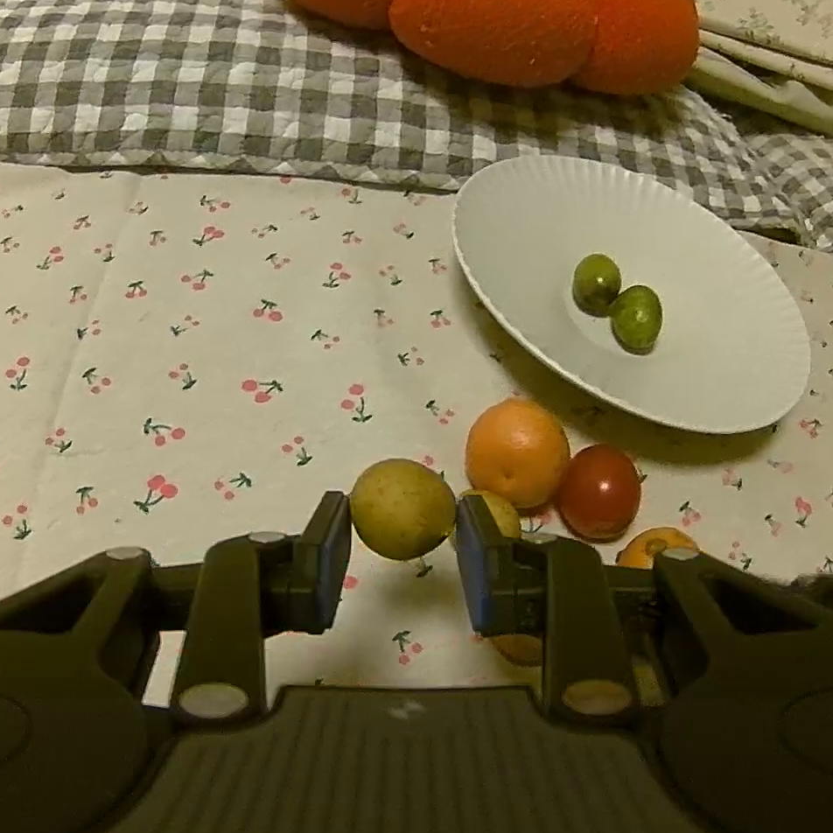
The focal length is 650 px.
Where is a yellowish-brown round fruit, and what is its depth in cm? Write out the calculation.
Pixel: (401, 503)
Endpoints: (363, 471), (437, 545)
Apparent size = √((437 − 363)² + (545 − 471)²) = 105 px
Physical size ≈ 2.4 cm
Distance from the camera = focal length × physical size ÷ apparent size = 650 × 2.4 ÷ 105 = 14.9 cm
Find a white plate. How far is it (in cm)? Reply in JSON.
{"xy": [726, 365], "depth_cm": 32.3}
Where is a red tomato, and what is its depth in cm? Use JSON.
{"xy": [599, 492], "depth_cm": 24.4}
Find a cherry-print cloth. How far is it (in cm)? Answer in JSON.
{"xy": [31, 369], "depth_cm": 25.6}
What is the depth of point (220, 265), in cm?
32.4
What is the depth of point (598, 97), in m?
0.442
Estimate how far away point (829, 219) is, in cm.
46.9
